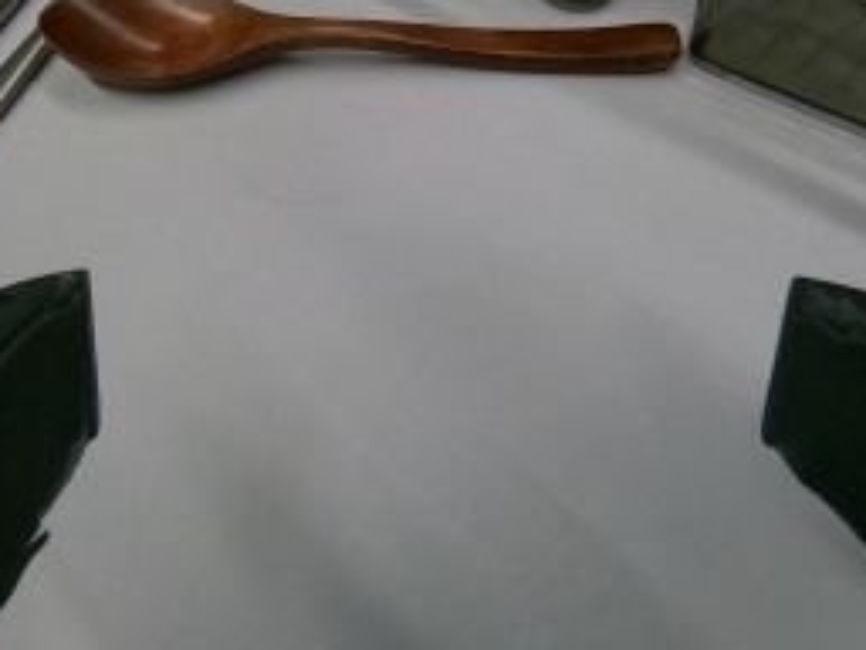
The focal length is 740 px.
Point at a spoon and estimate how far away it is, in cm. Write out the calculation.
Location: (147, 38)
Edge pixels: (49, 38), (678, 38)
Apparent size = 678 - 49 = 629 px
Physical size ≈ 17.6 cm
Depth = focal length · physical size / apparent size = 740 · 17.6 / 629 = 20.7 cm
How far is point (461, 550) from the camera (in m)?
0.125
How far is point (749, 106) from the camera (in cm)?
18.6
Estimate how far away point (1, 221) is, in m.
0.189
